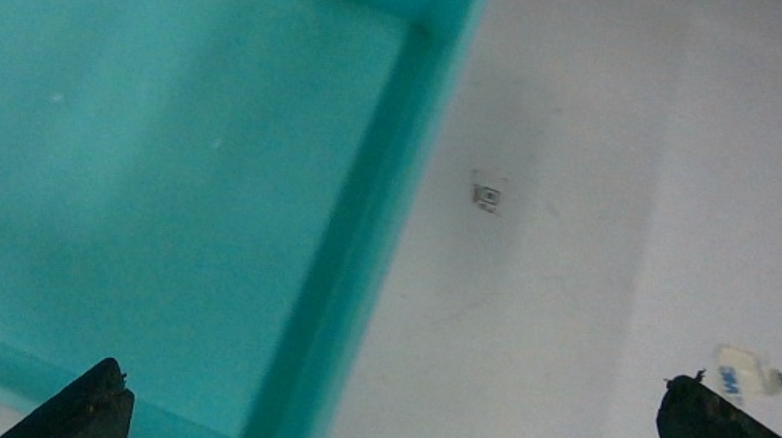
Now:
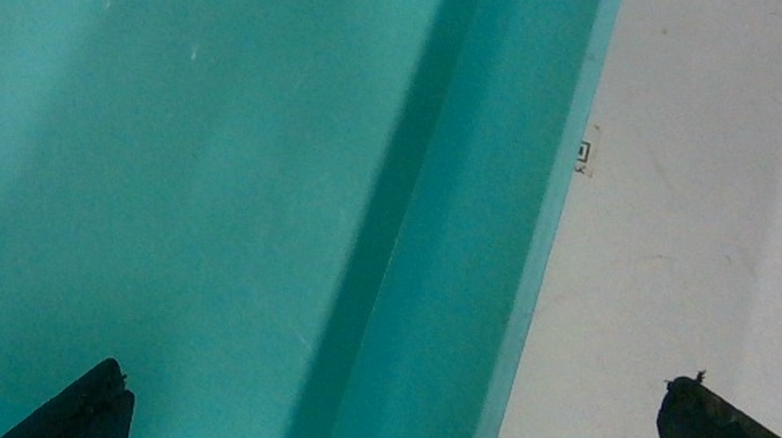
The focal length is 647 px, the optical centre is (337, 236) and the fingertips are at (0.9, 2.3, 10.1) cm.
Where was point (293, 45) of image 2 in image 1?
[283, 122]
